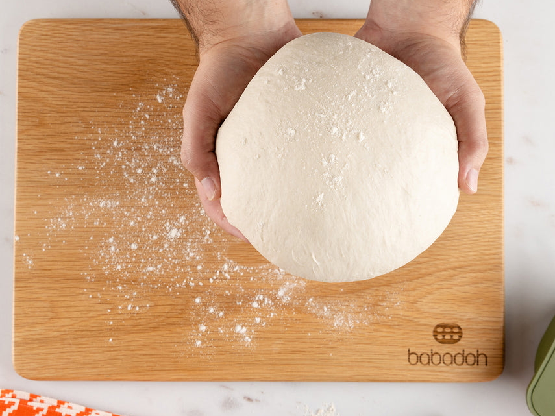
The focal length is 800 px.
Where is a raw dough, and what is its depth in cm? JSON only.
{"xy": [338, 160], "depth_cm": 51.0}
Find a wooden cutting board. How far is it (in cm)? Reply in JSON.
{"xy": [186, 269], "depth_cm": 65.9}
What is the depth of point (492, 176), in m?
0.660
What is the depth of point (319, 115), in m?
0.515
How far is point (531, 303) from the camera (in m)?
0.679
